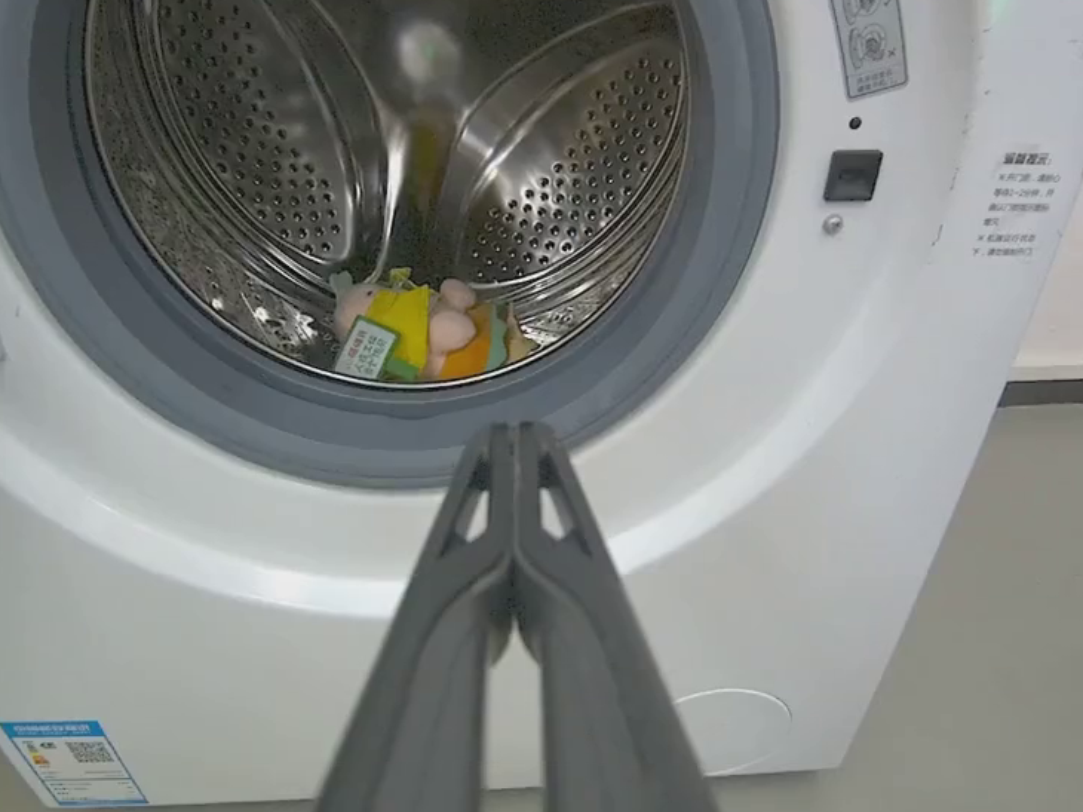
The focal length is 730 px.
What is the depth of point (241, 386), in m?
0.404
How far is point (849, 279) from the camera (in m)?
0.346
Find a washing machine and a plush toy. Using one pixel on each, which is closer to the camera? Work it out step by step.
Washing machine: pixel (33, 128), depth ~ 29.5 cm
Plush toy: pixel (422, 333), depth ~ 55.6 cm
Compare the depths: 29.5 < 55.6
Closer: washing machine
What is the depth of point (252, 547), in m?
0.421
